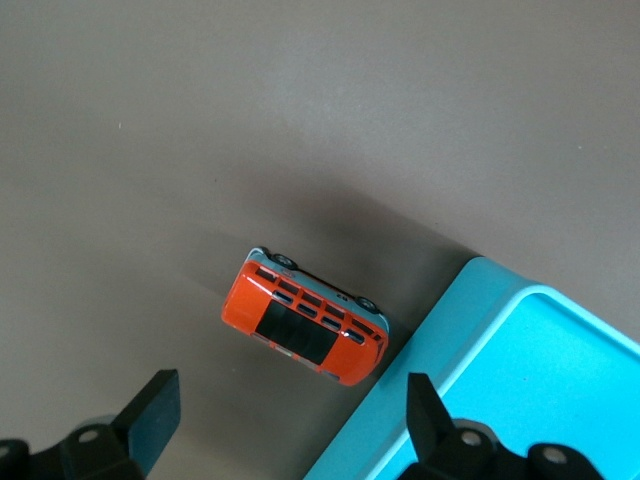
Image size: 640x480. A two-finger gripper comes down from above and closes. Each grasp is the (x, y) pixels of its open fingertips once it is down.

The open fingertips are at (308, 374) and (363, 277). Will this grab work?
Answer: Yes

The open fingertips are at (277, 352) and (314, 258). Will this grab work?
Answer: Yes

